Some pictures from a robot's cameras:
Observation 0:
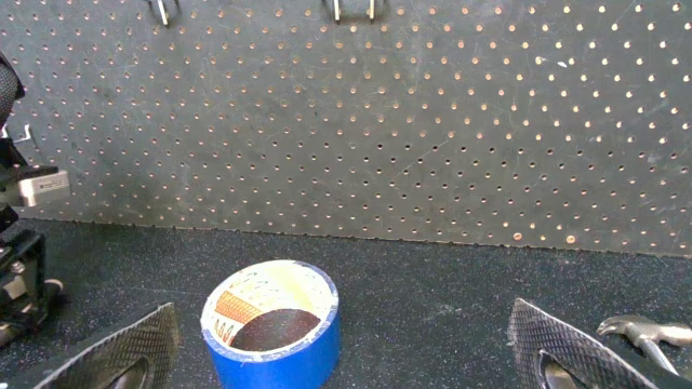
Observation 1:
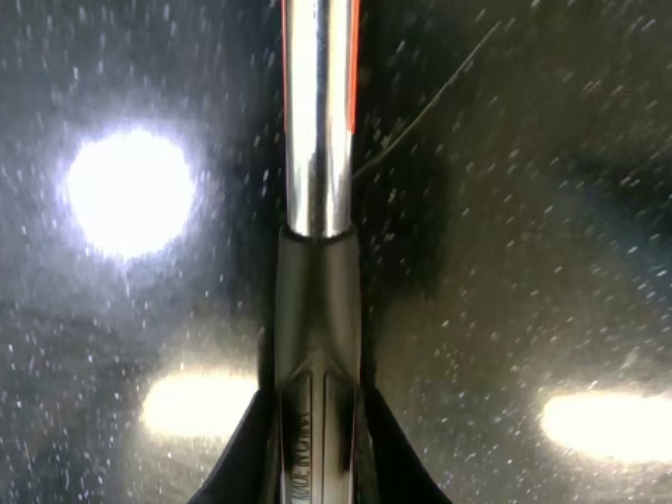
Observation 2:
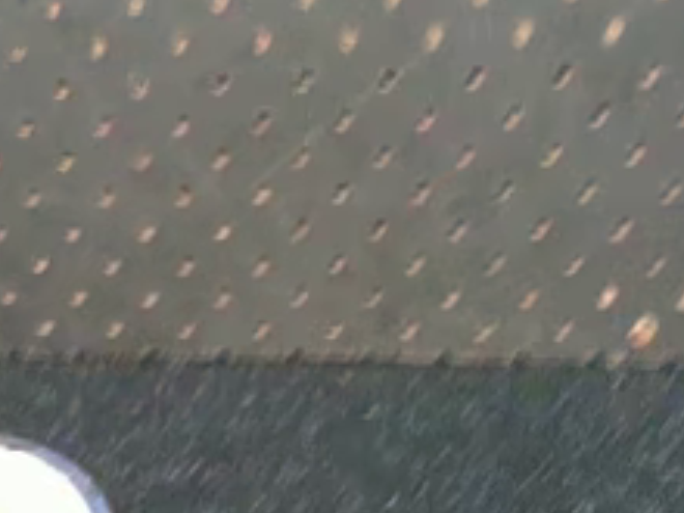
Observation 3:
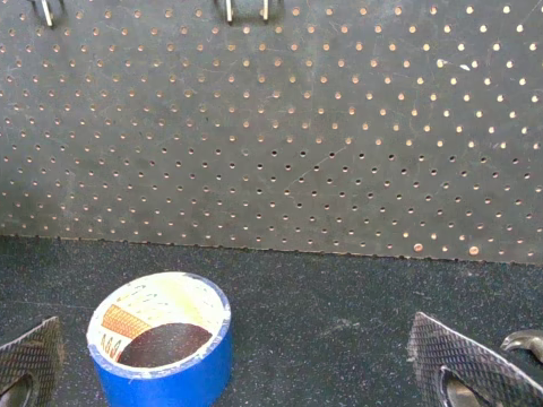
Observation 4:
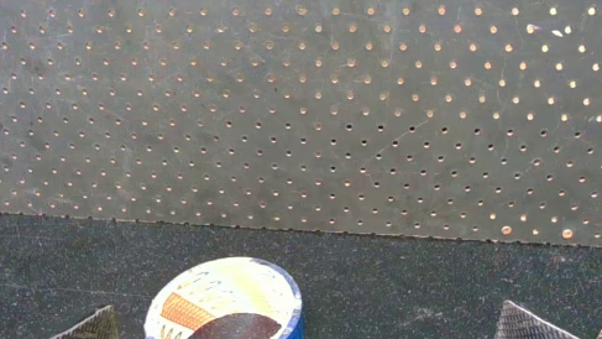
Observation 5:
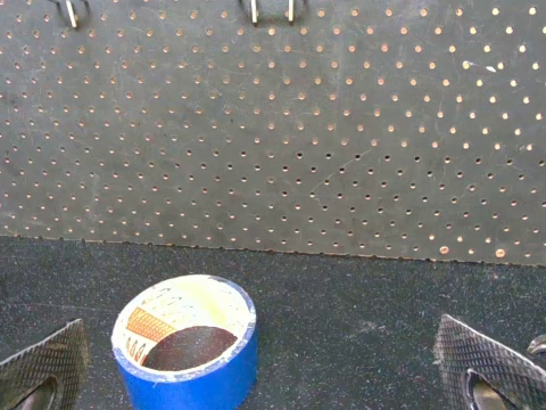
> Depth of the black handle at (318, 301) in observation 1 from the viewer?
Approx. 7.8cm.
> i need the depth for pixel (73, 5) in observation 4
Approx. 32.8cm.
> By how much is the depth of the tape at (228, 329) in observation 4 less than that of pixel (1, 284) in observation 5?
6.0cm.
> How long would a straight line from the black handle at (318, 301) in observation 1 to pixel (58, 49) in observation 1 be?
Approx. 5.5cm.
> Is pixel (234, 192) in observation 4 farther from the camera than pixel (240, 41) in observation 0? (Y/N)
Y.
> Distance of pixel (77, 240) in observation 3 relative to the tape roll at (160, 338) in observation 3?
Approx. 17.7cm.
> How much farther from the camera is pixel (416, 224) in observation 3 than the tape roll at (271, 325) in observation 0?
7.7cm.
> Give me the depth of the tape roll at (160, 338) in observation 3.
Approx. 27.6cm.
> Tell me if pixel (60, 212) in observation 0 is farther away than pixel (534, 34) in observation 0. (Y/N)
Y.
